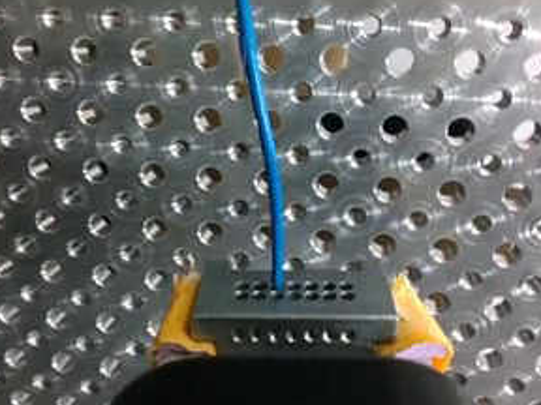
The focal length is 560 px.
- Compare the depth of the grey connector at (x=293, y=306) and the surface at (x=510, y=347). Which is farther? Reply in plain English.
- The surface at (x=510, y=347) sits farther back.
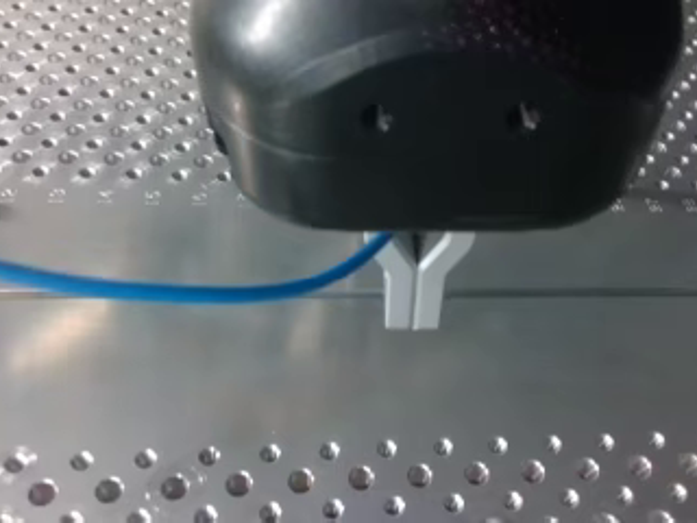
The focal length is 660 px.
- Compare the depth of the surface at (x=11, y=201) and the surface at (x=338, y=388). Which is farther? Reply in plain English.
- The surface at (x=11, y=201) sits farther back.
